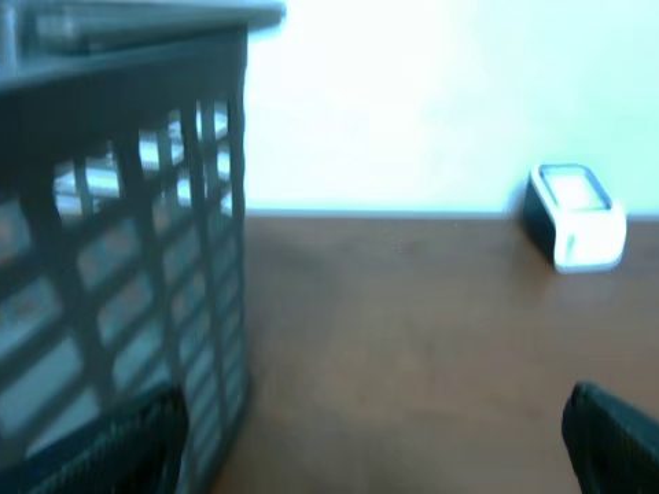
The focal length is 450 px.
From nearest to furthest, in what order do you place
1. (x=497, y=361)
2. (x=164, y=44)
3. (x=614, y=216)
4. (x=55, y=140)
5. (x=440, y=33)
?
(x=55, y=140), (x=164, y=44), (x=497, y=361), (x=614, y=216), (x=440, y=33)

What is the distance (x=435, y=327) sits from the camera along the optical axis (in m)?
0.42

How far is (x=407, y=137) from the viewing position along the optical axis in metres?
0.57

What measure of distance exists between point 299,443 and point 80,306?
220 mm

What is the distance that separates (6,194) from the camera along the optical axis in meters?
0.11

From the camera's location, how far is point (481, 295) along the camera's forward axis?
46.0 centimetres

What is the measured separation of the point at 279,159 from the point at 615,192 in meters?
0.47

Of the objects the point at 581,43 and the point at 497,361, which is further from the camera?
the point at 581,43

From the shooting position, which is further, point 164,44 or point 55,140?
point 164,44

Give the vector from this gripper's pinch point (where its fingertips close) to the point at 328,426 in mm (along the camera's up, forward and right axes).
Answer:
(-98, 234, -8)

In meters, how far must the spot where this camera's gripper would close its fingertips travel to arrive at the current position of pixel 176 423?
0.04

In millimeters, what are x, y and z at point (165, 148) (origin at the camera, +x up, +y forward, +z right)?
(35, 165, -58)

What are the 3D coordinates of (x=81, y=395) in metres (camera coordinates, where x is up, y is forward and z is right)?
(-0.048, 0.151, -0.079)

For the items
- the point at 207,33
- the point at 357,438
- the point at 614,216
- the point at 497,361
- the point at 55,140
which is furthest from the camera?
the point at 614,216

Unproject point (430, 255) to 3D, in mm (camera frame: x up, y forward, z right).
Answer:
(-11, 530, 122)

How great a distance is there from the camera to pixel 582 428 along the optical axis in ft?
0.27

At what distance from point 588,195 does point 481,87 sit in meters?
0.18

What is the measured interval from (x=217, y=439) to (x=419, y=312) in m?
0.23

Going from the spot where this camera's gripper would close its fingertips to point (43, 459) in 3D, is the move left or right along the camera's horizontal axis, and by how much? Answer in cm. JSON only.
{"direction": "left", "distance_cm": 4.8}

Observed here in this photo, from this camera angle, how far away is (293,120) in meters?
0.58

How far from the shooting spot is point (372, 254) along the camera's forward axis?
0.53 m

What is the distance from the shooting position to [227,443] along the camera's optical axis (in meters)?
0.30

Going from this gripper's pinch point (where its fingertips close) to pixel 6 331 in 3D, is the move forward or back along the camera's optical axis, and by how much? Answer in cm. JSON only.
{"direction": "forward", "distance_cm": 2.5}

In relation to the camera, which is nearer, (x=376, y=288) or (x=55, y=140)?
(x=55, y=140)

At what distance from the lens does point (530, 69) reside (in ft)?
1.70

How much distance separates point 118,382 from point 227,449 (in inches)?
6.42
